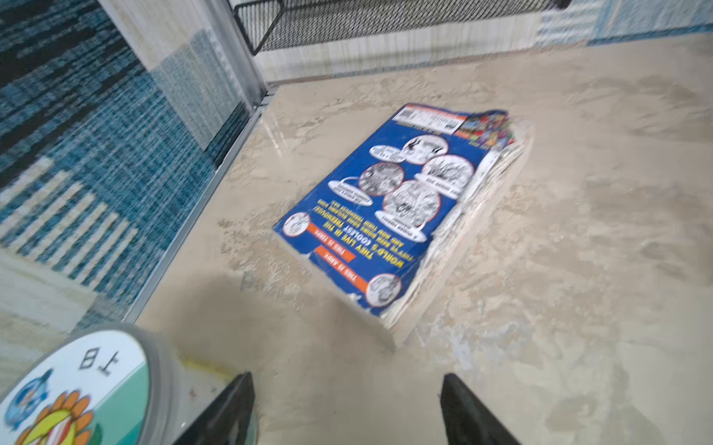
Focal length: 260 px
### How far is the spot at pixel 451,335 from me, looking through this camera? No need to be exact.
Approximately 17 cm

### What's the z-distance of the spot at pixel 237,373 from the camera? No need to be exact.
Approximately 18 cm

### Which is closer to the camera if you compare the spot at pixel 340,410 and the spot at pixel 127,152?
The spot at pixel 340,410

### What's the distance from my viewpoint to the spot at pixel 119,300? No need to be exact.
Approximately 27 cm

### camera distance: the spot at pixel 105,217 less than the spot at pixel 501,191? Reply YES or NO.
NO

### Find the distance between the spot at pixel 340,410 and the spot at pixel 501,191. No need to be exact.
Approximately 19 cm

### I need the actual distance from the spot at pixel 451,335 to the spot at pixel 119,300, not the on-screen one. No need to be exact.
Approximately 33 cm

